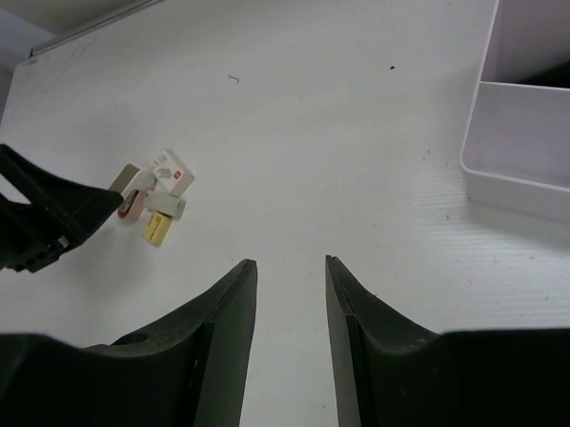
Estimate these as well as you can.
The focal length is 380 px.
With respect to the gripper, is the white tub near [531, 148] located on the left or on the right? right
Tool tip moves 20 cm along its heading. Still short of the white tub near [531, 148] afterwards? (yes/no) no
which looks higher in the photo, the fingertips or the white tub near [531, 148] the white tub near [531, 148]
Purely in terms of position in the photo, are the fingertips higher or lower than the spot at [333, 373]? higher
